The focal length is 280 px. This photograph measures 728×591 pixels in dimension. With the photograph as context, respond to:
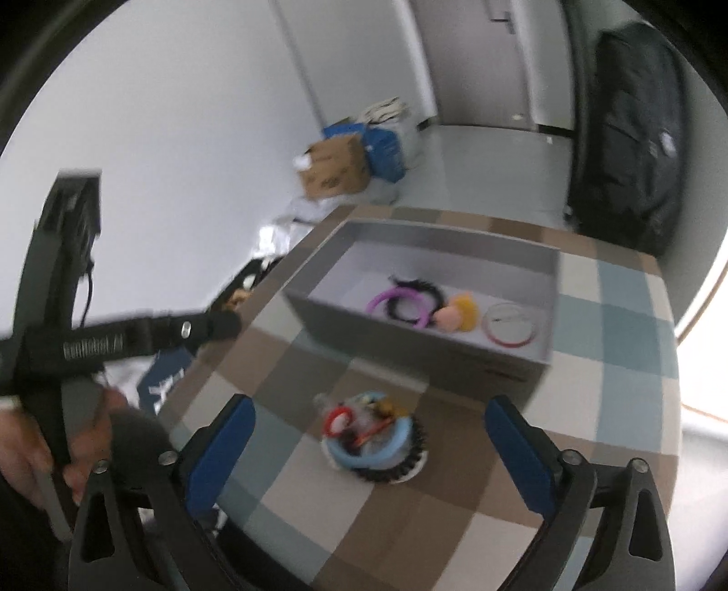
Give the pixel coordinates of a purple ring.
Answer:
[387, 300]

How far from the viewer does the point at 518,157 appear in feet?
4.360

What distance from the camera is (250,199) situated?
0.980 metres

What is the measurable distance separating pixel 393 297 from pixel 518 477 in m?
0.186

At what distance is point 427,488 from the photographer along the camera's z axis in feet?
0.468

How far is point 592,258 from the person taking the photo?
0.218 meters

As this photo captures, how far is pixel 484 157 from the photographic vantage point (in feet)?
4.548

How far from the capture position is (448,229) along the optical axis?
0.198m

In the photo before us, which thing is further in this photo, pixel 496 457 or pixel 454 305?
pixel 454 305

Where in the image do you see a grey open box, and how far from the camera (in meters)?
[423,355], 0.161 meters

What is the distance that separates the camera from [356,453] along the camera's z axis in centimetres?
15.5

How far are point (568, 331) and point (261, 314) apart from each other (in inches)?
11.36

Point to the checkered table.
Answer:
[614, 387]

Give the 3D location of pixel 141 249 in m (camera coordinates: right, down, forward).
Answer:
(-0.756, -0.218, 0.674)

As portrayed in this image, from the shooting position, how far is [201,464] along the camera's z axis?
0.059 meters

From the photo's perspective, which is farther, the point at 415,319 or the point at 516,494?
the point at 415,319

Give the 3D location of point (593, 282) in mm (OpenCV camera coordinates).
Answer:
(207, -32, 202)

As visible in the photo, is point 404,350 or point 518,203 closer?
point 404,350

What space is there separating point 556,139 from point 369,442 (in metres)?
2.420

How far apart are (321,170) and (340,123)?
0.481 meters

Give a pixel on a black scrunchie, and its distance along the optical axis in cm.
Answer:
(421,289), 24.3 cm

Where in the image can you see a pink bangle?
(510, 325)
